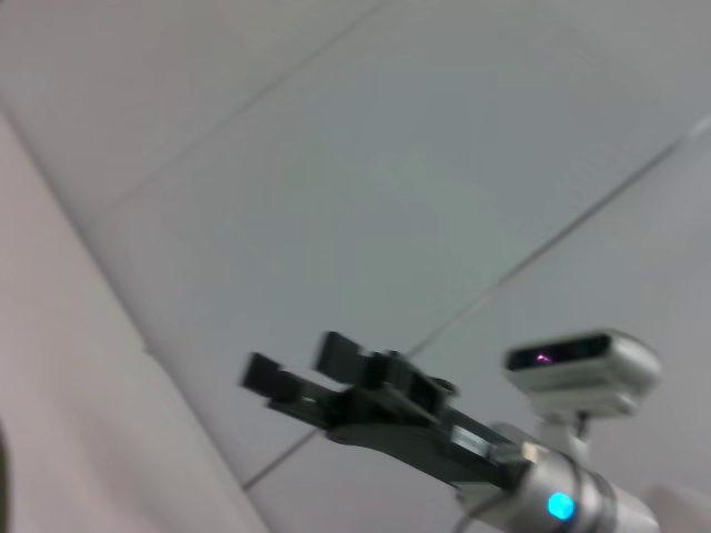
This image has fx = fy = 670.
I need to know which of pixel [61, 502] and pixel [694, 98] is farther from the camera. pixel [694, 98]
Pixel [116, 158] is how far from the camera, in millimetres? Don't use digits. eight hundred eighty-five millimetres
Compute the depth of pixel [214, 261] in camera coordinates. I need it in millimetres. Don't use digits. eight hundred seventeen millimetres
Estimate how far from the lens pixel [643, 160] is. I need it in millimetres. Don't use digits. seven hundred sixty-five millimetres
